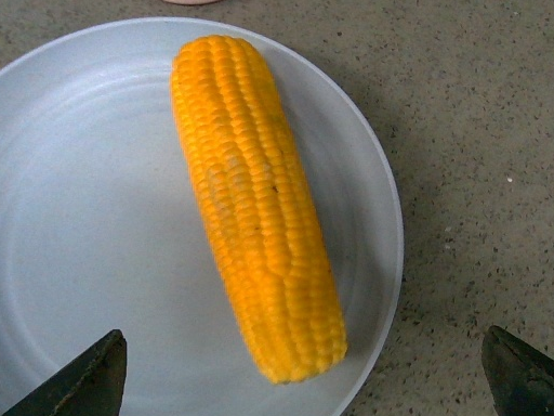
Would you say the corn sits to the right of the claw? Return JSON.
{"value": false}
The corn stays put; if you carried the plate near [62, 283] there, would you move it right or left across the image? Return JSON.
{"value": "right"}
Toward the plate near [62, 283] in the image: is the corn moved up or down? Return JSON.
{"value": "down"}
